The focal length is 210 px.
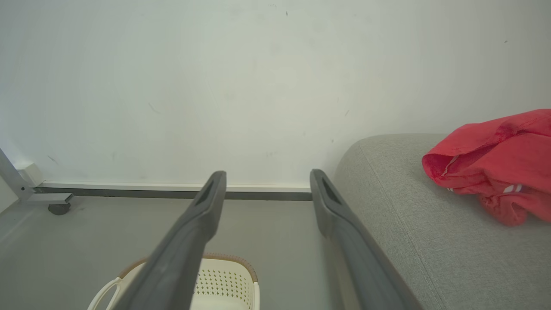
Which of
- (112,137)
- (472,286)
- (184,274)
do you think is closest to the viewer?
(184,274)

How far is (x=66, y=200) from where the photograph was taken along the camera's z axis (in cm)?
68.4

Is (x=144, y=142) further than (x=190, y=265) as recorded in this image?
Yes

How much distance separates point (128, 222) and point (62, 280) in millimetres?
211

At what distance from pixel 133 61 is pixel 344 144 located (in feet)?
2.078

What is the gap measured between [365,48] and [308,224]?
0.525 meters

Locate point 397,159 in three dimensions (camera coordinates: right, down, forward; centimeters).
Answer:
(23.7, 1.1, 40.6)

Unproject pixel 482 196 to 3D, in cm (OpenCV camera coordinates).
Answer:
(27.1, 5.7, 26.5)

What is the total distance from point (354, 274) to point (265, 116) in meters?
0.570

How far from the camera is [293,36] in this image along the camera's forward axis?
0.508 m

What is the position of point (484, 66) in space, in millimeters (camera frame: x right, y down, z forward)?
(534, -225, 515)

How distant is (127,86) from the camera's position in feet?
1.903

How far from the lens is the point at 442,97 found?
56.2 cm

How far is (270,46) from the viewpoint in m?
0.521

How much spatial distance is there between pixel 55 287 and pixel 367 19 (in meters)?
1.025

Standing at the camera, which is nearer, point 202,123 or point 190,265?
point 190,265

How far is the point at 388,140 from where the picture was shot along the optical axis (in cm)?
47.6

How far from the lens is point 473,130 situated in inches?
11.40

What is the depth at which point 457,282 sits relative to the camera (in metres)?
0.222

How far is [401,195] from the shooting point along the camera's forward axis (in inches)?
13.37

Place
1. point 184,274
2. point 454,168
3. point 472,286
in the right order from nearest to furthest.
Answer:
1. point 184,274
2. point 472,286
3. point 454,168

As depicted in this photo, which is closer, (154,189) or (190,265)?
(190,265)

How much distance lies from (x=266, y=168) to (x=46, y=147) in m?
0.760
